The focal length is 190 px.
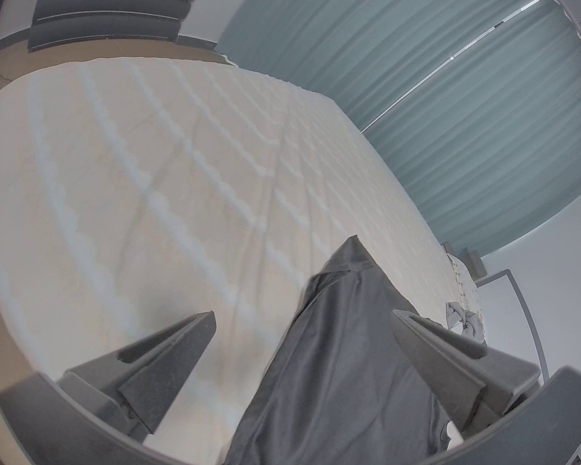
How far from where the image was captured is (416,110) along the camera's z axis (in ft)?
3.404

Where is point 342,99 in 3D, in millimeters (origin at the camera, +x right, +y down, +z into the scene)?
(391, -1015, 1223)

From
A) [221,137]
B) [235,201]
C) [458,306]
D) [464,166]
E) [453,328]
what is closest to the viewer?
[235,201]

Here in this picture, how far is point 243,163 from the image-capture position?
0.254m

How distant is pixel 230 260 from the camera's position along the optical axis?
0.181 metres

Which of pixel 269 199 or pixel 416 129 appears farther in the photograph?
pixel 416 129

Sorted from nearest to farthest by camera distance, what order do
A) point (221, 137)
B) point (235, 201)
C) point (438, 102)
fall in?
point (235, 201) → point (221, 137) → point (438, 102)

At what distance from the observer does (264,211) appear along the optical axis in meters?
0.237

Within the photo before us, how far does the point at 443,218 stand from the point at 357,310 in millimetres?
1687

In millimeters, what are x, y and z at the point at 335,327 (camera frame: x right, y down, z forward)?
(52, 112, 207)

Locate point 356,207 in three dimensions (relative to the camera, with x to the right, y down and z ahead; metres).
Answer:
(0.151, -0.056, 0.418)

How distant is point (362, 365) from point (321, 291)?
11.6cm

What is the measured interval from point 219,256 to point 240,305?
50 millimetres

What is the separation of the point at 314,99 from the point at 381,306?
33.21 inches

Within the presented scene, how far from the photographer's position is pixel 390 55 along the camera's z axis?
0.896 metres

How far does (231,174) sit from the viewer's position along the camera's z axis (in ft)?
0.756

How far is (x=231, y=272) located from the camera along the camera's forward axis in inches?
6.94

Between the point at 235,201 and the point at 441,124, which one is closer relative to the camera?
the point at 235,201

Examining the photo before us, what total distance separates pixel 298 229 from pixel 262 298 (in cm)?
11.2

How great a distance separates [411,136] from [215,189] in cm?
152.3

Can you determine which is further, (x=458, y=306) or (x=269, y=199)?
(x=458, y=306)

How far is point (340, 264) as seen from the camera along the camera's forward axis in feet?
0.894

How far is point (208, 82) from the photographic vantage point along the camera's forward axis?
0.287m
